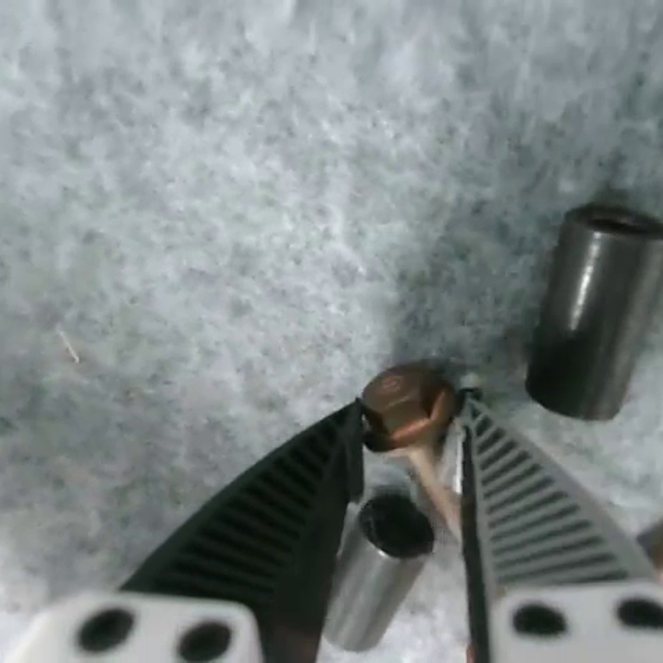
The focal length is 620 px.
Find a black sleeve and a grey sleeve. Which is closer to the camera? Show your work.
Black sleeve: at (598, 311), depth: about 10.3 cm
Grey sleeve: at (377, 569), depth: about 13.2 cm
Depths: 10.3 < 13.2
Closer: black sleeve
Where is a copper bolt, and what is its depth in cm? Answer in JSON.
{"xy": [405, 395], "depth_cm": 11.5}
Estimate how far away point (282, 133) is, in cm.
10.7
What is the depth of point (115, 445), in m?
0.138
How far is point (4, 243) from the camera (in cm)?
11.9
